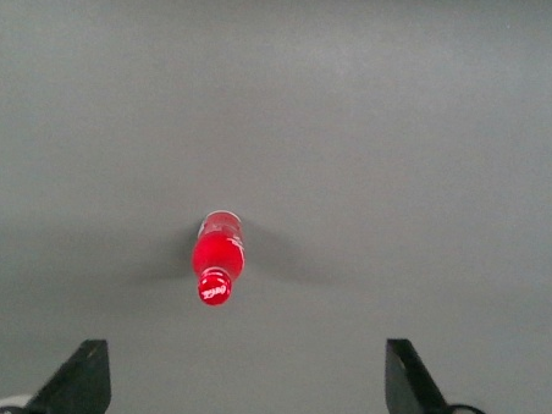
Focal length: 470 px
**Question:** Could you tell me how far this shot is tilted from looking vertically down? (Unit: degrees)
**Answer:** approximately 13°

